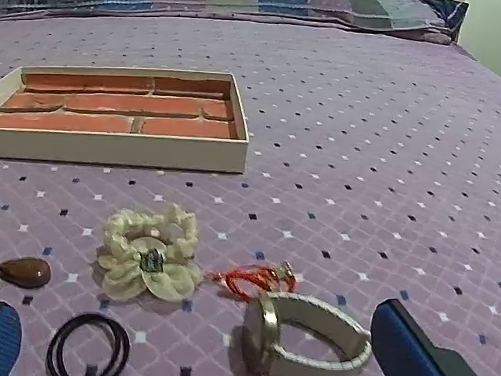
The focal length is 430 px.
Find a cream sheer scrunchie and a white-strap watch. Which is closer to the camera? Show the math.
Cream sheer scrunchie: pixel (148, 252), depth ≈ 28.6 cm
White-strap watch: pixel (270, 311), depth ≈ 22.4 cm
Compare the depths: 22.4 < 28.6
Closer to the camera: white-strap watch
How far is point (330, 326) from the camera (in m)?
0.248
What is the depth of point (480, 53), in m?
1.334
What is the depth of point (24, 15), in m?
1.168
